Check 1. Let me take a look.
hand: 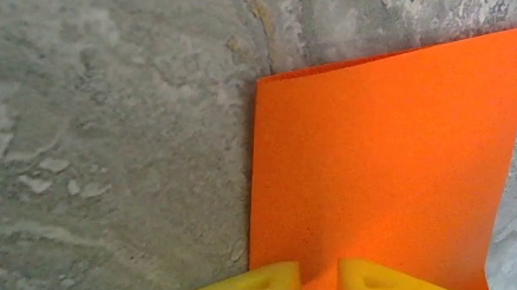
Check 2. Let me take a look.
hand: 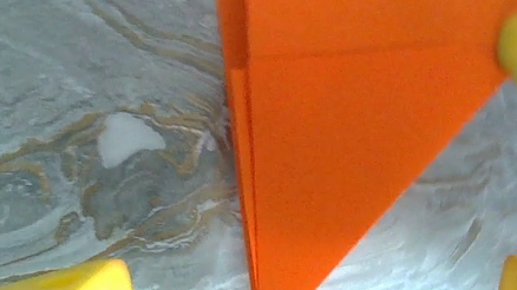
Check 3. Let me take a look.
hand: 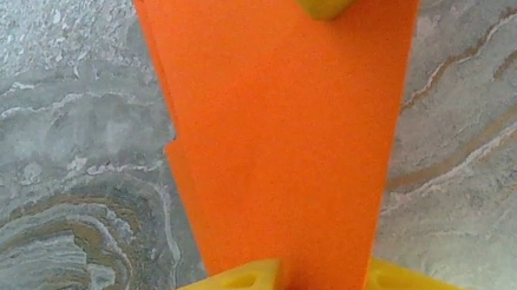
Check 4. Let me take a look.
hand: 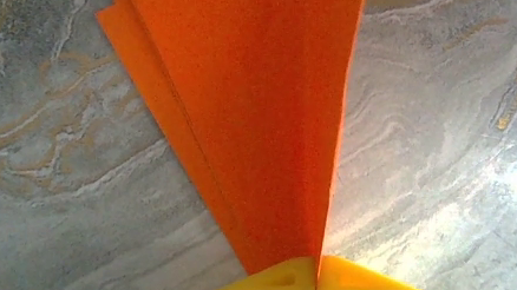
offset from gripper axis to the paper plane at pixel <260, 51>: 0.011 meters left, then 0.042 meters up
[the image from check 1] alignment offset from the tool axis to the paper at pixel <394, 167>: 0.018 meters right, then 0.016 meters up
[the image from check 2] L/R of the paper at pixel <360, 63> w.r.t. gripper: Right
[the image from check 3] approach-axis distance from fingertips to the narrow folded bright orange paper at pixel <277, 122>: 0.013 meters
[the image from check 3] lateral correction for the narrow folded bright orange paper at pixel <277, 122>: 0.007 meters left
